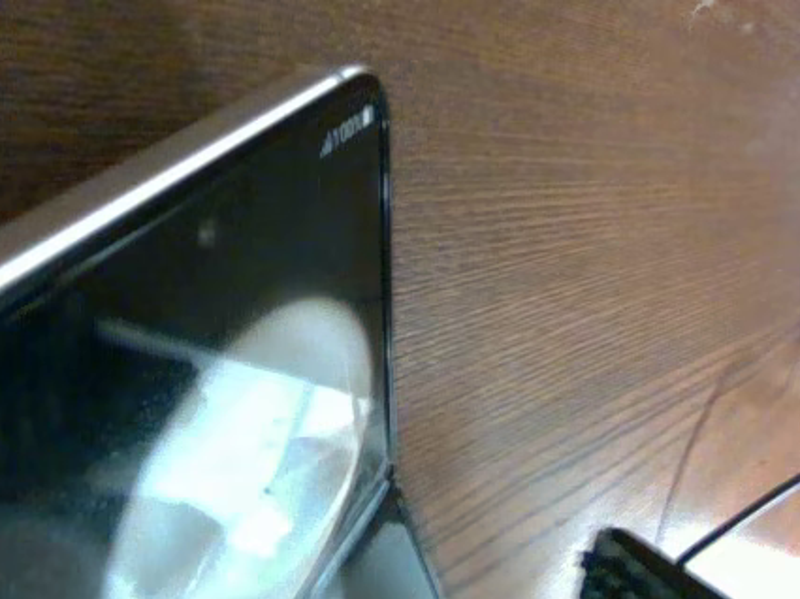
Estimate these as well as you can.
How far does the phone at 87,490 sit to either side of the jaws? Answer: left: 3.1 cm
